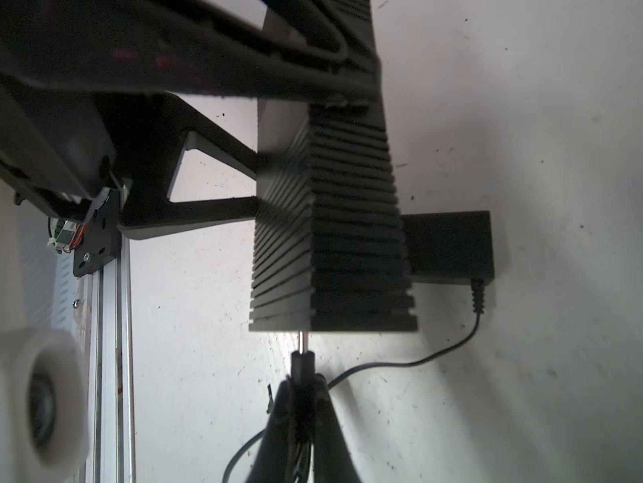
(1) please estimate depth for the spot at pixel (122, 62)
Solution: approximately 4.5 cm
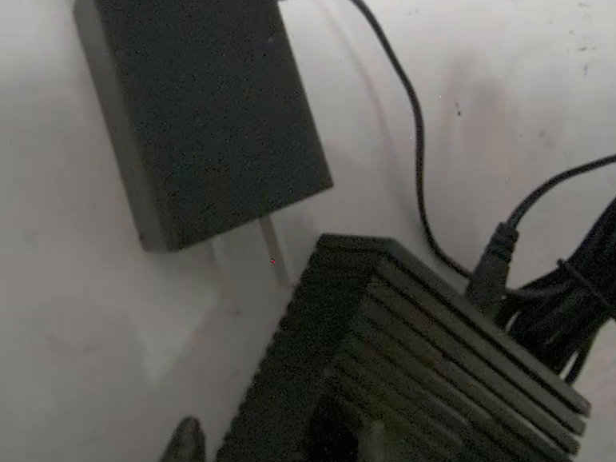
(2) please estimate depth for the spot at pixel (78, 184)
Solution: approximately 10.4 cm
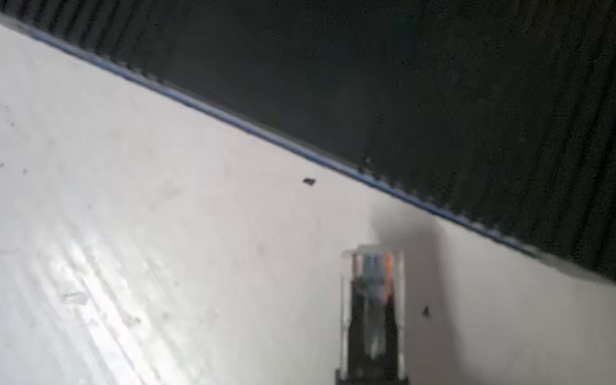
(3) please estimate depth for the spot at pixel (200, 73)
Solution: approximately 8.8 cm
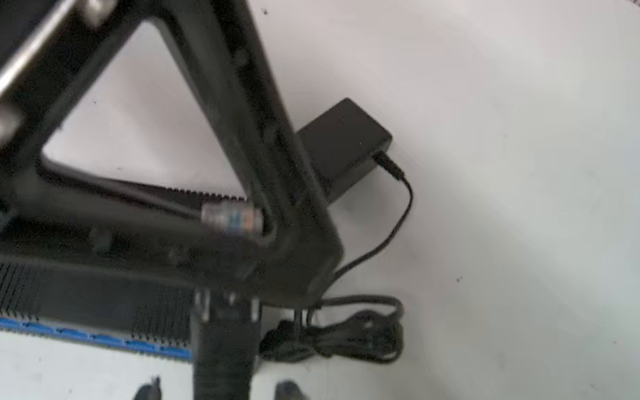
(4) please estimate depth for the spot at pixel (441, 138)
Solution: approximately 30.4 cm
